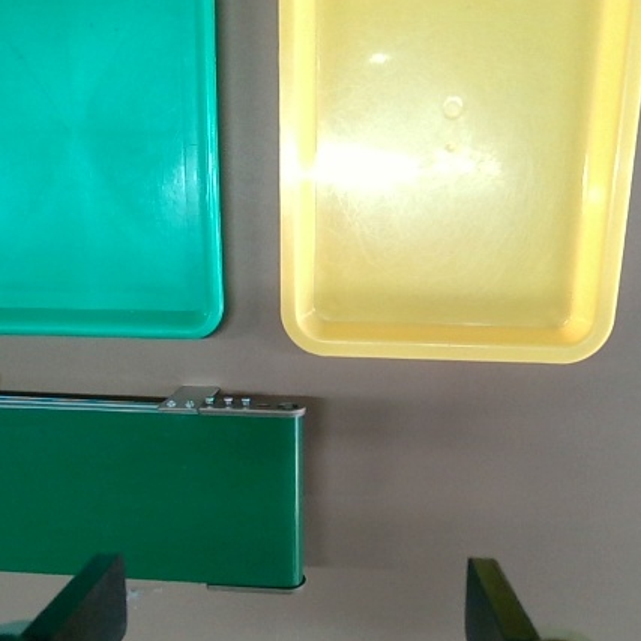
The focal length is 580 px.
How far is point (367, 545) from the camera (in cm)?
54.3
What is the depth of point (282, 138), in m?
0.442
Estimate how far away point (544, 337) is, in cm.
47.5
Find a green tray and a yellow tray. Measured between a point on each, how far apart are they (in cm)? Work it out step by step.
Green tray: pixel (60, 111), depth ≈ 47.3 cm
Yellow tray: pixel (458, 134), depth ≈ 45.5 cm
Difference in the image plane ≈ 32.4 cm
Depth difference = 47.3 - 45.5 = 1.8 cm
Total distance = √(difference in the image plane² + depth difference²) = √(32.4² + 1.8²) = 32.4 cm
